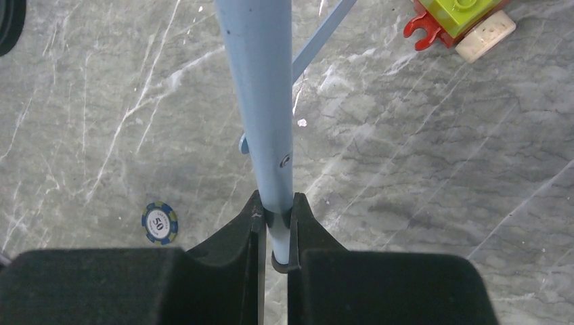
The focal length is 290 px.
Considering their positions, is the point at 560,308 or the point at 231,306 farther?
the point at 560,308

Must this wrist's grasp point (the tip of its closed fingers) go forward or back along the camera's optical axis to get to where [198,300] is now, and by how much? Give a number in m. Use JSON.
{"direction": "back", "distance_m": 0.100}

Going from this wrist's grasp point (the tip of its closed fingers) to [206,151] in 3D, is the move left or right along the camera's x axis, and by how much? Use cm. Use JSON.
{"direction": "left", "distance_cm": 6.6}

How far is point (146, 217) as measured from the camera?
272mm

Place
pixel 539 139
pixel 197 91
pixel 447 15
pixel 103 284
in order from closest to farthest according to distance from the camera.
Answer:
pixel 103 284
pixel 447 15
pixel 539 139
pixel 197 91

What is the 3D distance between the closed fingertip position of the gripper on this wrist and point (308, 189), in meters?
0.070

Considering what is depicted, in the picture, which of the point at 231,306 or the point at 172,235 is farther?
the point at 172,235

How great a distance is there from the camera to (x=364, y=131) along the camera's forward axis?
0.200 metres

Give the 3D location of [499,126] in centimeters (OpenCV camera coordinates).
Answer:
(12.3, -2.0, 17.3)

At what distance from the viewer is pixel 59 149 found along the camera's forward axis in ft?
1.020

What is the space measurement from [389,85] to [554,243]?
13.3 cm

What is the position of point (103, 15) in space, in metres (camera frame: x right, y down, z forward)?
(-0.179, -0.138, 0.275)

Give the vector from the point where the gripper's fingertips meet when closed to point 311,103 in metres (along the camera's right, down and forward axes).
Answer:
(0.020, -0.060, 0.062)

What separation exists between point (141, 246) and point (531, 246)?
30.8cm

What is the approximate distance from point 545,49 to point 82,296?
0.224m

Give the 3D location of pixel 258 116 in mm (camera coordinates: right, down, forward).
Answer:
(-8, -11, 72)

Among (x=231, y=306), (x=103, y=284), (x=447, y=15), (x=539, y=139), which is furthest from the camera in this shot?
(x=539, y=139)

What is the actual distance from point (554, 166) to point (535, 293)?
76 mm

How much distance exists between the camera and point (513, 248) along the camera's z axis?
175 millimetres

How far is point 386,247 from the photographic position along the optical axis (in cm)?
20.1

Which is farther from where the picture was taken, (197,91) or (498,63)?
(197,91)

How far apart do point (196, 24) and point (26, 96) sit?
9.31 inches

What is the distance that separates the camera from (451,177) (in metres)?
0.183

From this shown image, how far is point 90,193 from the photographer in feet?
0.982

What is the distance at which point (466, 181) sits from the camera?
7.12 inches

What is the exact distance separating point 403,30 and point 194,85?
16.5 cm

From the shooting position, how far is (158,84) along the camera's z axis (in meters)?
0.258
